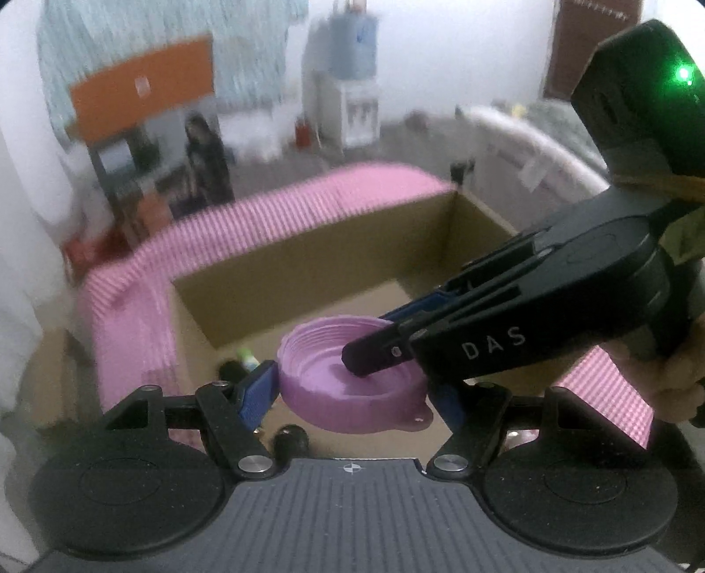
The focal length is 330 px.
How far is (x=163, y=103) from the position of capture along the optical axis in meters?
0.745

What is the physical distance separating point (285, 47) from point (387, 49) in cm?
60.0

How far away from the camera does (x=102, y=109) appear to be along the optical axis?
0.618 meters

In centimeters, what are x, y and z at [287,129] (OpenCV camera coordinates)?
(-37.9, -91.1, 166.1)

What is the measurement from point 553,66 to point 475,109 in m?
2.585

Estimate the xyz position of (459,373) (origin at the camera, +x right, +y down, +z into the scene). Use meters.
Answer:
(0.031, 0.024, 0.093)

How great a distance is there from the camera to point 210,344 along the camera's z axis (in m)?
0.314

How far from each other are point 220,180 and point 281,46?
0.893 meters

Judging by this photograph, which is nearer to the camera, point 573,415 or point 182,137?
point 573,415

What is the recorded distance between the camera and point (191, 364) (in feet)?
0.708

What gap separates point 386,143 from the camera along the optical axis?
1724 millimetres

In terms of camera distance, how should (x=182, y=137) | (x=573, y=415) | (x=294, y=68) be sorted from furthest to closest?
(x=294, y=68), (x=182, y=137), (x=573, y=415)

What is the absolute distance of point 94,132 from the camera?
0.645 metres

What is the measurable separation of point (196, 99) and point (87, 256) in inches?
27.37

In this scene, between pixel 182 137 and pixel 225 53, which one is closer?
pixel 182 137

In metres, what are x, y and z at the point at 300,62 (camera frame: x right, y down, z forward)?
(-0.291, -1.216, 1.425)

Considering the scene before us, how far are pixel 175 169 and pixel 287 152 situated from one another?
0.820 metres

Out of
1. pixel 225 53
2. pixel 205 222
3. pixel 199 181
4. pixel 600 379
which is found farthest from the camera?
pixel 225 53

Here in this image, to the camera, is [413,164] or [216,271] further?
[413,164]

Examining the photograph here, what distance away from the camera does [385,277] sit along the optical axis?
385mm

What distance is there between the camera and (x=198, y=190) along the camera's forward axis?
3.362ft

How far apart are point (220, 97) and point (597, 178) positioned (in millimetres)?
1620

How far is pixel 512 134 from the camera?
622 millimetres
